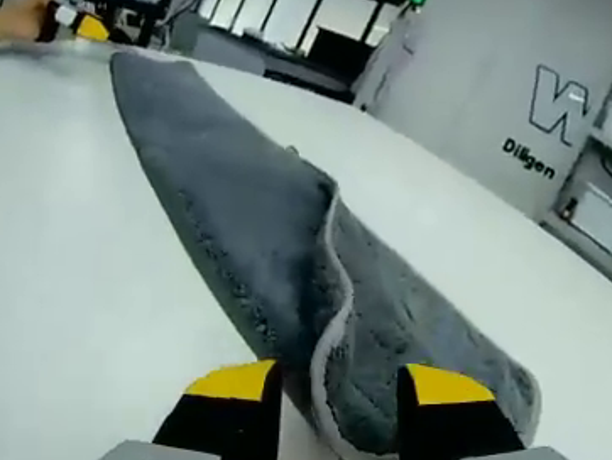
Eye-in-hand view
**Report the depth value at the surface at (x=125, y=344).**
13.4 cm.

**depth of the surface at (x=232, y=290)**
18.6 cm.

**What's the length of the vector from the surface at (x=428, y=261) to the surface at (x=125, y=344)?**
27.7 cm.

**distance the surface at (x=480, y=131) and the surface at (x=232, y=290)**
276.2 cm.

**Give an estimate of the distance between the surface at (x=570, y=54) and the surface at (x=460, y=180).**
215.5 cm.

**Would you say the surface at (x=428, y=261) or the surface at (x=460, y=180) is farther from the camera?**
The surface at (x=460, y=180).

**Going by depth from the camera, is the surface at (x=480, y=131) the nearer one relative to the surface at (x=181, y=71)?**
Nope.

